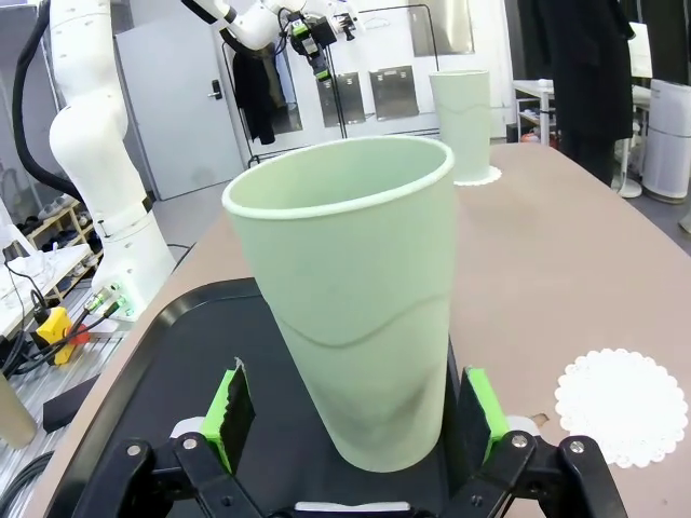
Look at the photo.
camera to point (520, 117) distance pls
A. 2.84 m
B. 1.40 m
A.
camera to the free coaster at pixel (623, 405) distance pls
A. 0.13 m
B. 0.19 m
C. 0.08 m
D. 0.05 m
B.
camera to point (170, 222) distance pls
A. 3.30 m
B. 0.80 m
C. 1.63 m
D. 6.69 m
A.
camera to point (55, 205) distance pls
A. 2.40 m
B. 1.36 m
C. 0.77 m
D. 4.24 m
A.
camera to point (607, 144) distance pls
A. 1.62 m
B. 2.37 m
A.
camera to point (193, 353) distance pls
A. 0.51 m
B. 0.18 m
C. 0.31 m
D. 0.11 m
C.
